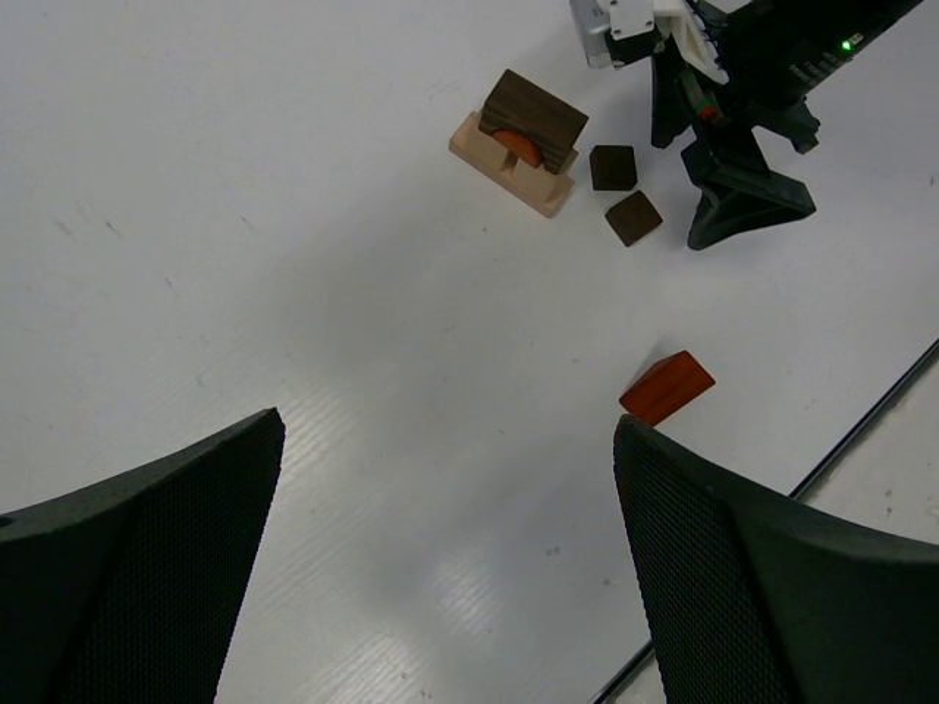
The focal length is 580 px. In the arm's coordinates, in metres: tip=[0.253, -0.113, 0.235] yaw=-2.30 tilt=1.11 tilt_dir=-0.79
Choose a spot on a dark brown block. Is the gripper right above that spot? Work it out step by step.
Dark brown block: pixel (531, 119)
Where the gripper would land: (420, 462)
Gap right in the image ≈ 0.059 m
Gap up in the image ≈ 0.199 m
Image right, in the arm's axes = (cos(yaw), sin(yaw)) = (cos(-2.30), sin(-2.30)) = (-0.666, -0.746)
Image up, in the arm's axes = (-sin(yaw), cos(yaw)) = (0.746, -0.666)
Move = gap right × image right + gap up × image up = 0.059 × (-0.666, -0.746) + 0.199 × (0.746, -0.666) = (0.109, -0.177) m
Target = tip + move = (0.253, -0.113) + (0.109, -0.177) = (0.362, -0.290) m
Length of the move = √(0.109² + (-0.177)²) = 0.208 m
Lined up (within 0.02 m)? 0.208 ≥ 0.02, so no
